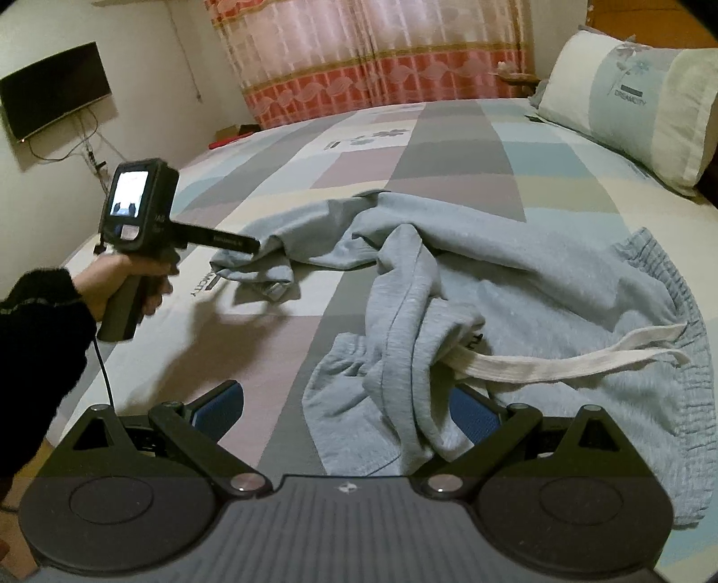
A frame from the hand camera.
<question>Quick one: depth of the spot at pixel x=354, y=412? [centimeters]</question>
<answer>26.4</answer>
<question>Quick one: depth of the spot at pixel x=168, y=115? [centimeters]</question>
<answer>189.5</answer>
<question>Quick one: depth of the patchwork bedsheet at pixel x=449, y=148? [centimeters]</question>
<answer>68.2</answer>
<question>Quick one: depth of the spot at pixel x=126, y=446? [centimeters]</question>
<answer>6.0</answer>
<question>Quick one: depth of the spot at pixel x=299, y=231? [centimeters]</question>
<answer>42.8</answer>
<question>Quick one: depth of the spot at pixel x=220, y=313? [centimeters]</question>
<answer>42.9</answer>
